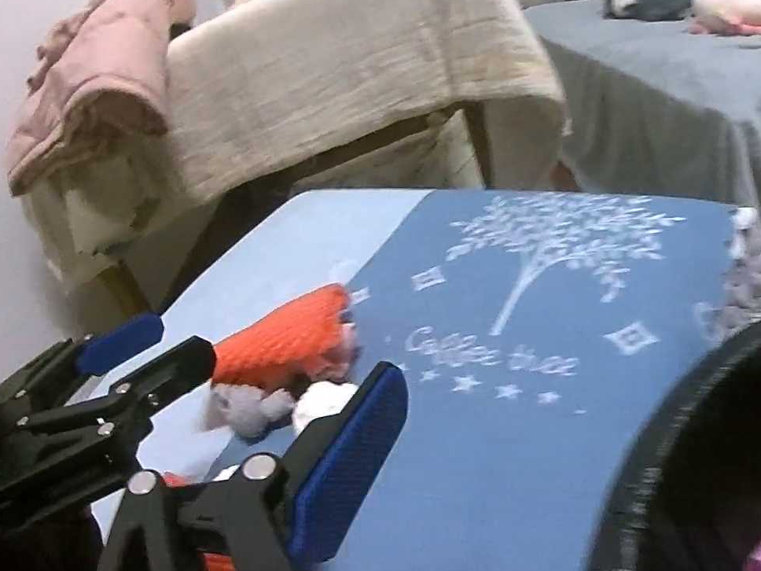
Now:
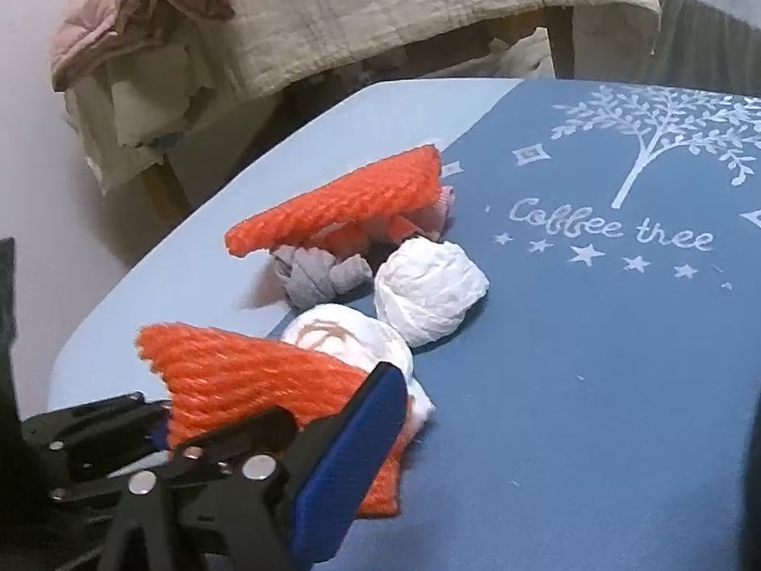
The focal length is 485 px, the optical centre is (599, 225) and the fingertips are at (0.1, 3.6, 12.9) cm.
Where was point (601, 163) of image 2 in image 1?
[488, 285]
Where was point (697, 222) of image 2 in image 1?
[566, 345]
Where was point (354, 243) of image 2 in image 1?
[278, 378]
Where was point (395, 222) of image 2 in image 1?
[308, 360]
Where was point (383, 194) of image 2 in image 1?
[293, 341]
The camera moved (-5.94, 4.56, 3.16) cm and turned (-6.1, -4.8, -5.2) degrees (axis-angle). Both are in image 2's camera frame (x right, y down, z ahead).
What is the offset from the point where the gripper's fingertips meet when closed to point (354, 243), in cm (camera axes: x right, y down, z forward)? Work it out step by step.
Match in image 1: (278, 378)
Lens distortion: too large to triangulate
Depth by eye ≈ 26.6 cm
Right of the camera ≈ -14.9 cm
Down from the camera ≈ 1.1 cm
From the fingertips = (right, down, depth) − fingertips = (-14.9, 1.1, 26.6) − (0.1, 3.6, 12.9) = (-15.0, -2.5, 13.7) cm
Would closing now pinch that exact spot? no
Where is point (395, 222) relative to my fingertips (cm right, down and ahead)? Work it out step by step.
Match in image 1: (308, 360)
Lens distortion: too large to triangulate
Depth by eye ≈ 27.4 cm
Right of the camera ≈ -12.3 cm
Down from the camera ≈ -0.2 cm
From the fingertips = (right, down, depth) − fingertips = (-12.3, -0.2, 27.4) − (0.1, 3.6, 12.9) = (-12.4, -3.8, 14.5) cm
Would closing now pinch that exact spot? no
